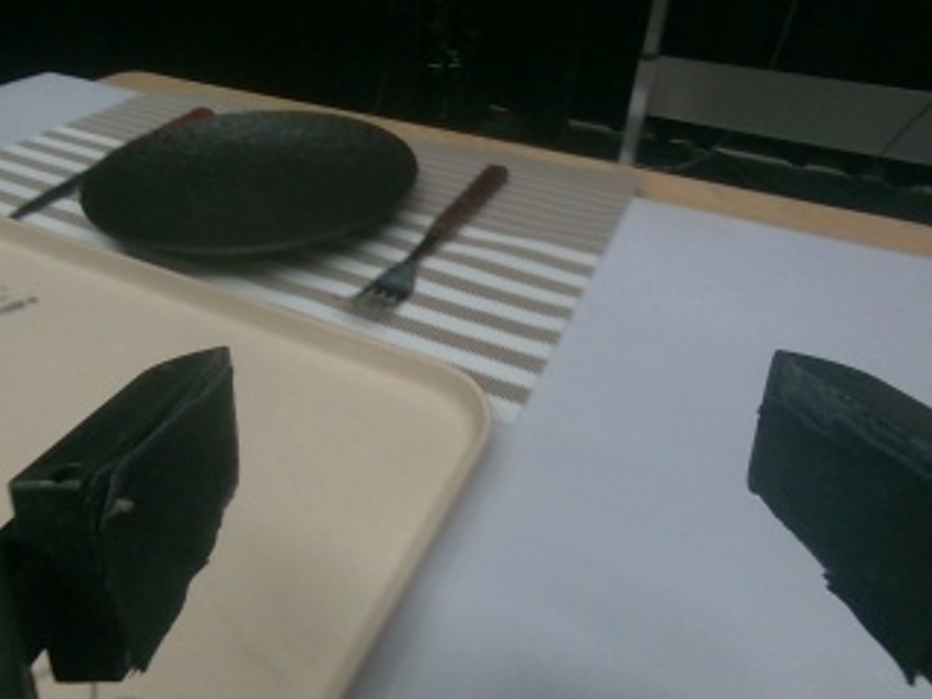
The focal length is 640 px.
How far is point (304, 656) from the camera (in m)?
0.19
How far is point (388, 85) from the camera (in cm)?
162.3
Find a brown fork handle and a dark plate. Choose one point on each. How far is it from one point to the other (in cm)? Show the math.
Brown fork handle: pixel (487, 182), depth ≈ 42.9 cm
Dark plate: pixel (249, 182), depth ≈ 42.5 cm
Offset across the image ≈ 16.1 cm
Depth offset = 42.9 − 42.5 = 0.4 cm
Straight-line distance = √(offset across the image² + depth offset²) = √(16.1² + 0.4²) = 16.1 cm
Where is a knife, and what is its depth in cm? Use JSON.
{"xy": [42, 199], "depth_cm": 41.6}
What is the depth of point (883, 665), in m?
0.19
